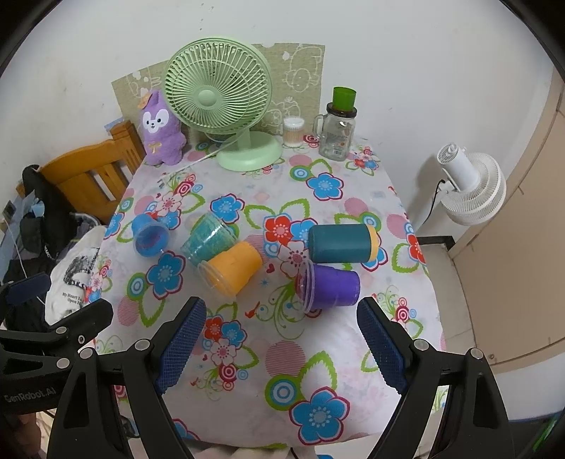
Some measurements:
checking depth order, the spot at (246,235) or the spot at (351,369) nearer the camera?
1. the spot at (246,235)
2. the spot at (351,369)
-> 2.
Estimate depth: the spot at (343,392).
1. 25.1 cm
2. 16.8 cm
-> 1.
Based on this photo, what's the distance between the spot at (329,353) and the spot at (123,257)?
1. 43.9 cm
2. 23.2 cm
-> 1.
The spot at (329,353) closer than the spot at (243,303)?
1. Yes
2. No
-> 1.
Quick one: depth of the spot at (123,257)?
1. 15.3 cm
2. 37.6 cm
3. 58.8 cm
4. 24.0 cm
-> 2.
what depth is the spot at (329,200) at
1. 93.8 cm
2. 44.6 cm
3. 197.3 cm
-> 2.
